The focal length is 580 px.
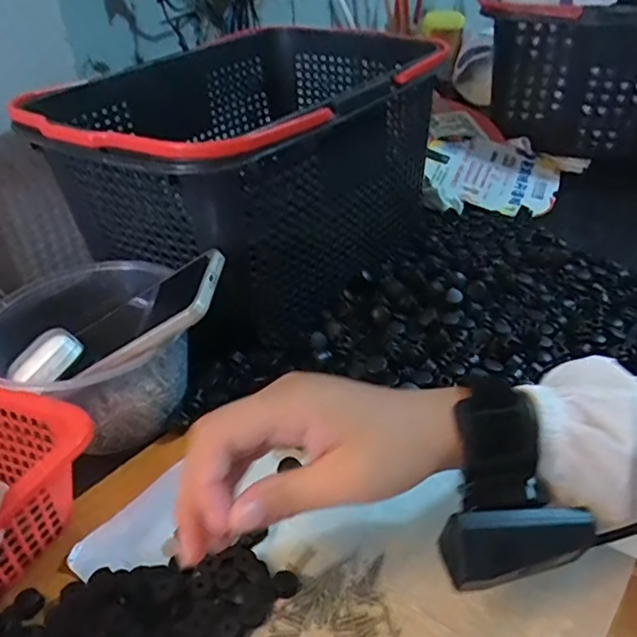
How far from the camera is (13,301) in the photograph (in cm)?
43.0

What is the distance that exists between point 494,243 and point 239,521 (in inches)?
17.37

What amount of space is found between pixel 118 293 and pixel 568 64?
0.589 meters

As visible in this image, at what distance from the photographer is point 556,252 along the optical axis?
556mm

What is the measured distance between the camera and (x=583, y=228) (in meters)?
0.649

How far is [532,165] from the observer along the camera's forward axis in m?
0.737

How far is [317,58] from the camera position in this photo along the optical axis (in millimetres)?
643

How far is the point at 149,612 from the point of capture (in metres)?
0.299

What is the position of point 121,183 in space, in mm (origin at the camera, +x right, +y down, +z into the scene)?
(-137, -94, 420)

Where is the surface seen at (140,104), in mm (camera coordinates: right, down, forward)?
(-162, -196, 552)

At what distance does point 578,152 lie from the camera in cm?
78.0

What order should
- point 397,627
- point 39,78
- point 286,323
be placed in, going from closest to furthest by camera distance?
point 397,627 < point 286,323 < point 39,78

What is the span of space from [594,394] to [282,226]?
255 mm

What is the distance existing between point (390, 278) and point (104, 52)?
0.423 m

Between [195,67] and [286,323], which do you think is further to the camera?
[195,67]

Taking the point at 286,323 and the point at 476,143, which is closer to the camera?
the point at 286,323

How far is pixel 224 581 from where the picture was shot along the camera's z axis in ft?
1.044

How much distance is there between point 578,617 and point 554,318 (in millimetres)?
249

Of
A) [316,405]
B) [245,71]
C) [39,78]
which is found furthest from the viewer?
[245,71]

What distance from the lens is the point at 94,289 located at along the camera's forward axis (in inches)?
17.69

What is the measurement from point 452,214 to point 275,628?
18.86 inches

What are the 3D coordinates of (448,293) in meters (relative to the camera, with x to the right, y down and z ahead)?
(0.111, -0.021, 0.489)

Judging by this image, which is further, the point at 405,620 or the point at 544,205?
the point at 544,205
